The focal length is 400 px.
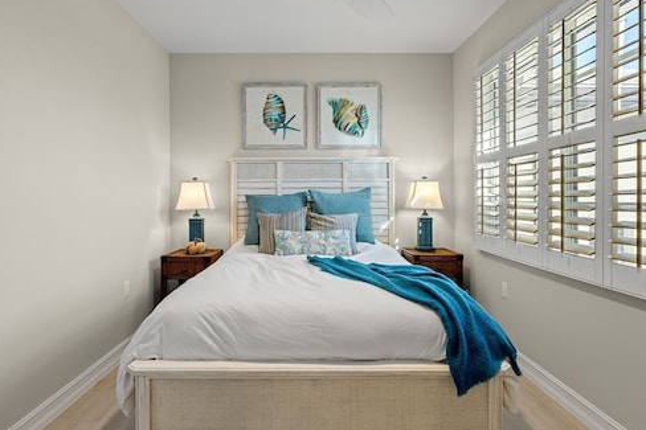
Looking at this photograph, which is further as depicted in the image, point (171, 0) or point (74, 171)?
point (171, 0)

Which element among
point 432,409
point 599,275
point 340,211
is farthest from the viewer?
point 340,211

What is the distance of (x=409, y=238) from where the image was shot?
4152 mm

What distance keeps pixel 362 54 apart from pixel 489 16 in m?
1.22

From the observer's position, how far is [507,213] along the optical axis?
9.90ft

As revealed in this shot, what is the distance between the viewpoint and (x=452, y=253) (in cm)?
373

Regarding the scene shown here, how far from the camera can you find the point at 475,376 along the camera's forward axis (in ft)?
5.51

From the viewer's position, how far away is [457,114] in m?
4.01

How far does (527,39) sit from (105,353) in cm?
364

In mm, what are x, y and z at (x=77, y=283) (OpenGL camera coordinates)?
(-1515, -422, -2462)

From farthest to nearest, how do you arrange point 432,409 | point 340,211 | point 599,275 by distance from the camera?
point 340,211, point 599,275, point 432,409

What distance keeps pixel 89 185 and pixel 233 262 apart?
1052 mm

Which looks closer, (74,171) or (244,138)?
(74,171)

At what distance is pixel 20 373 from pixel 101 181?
49.3 inches

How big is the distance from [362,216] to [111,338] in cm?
220

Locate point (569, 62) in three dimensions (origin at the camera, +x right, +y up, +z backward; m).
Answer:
(1.39, 0.86, -2.30)

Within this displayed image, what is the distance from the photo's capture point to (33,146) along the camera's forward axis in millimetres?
2044

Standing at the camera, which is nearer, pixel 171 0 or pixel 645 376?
pixel 645 376

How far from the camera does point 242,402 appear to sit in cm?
172

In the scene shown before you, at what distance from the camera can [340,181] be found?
403 cm

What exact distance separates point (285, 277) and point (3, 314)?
53.2 inches

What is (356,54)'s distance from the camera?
4.03 metres

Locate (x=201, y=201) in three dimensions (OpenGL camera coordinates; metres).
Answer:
(-1.13, 0.13, -3.74)
